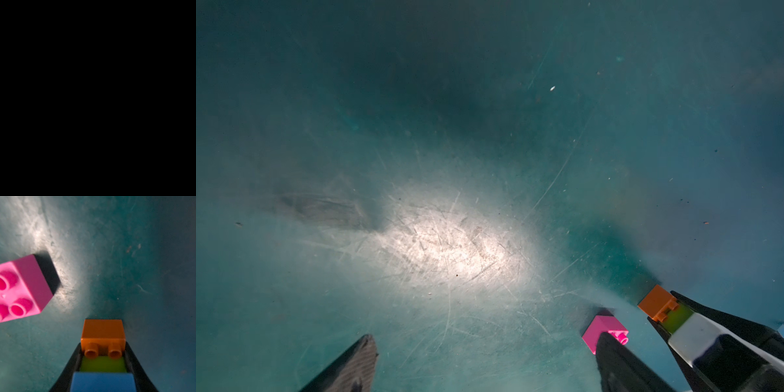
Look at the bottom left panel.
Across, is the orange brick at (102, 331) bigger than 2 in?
no
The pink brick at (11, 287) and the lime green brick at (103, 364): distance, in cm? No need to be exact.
It comes to 7 cm.
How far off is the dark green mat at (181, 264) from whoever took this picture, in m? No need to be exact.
Looks like 0.07 m.
